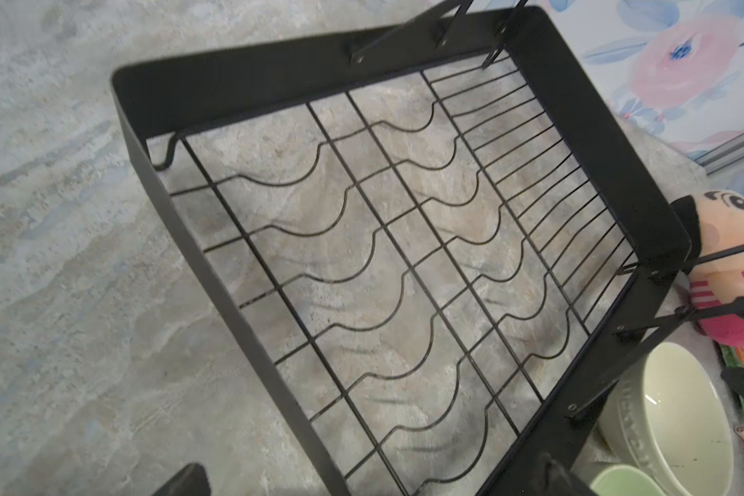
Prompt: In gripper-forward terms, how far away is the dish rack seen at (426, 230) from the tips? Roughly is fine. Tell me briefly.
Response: About 21 cm, forward only.

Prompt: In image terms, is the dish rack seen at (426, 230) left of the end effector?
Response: No

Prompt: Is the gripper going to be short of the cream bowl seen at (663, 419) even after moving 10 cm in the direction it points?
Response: Yes

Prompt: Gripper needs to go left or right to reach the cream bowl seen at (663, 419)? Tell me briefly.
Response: It's right for the cream bowl seen at (663, 419).

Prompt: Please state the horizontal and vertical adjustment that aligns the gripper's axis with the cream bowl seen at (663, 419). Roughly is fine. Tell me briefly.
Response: Go 26 cm right and 16 cm down.

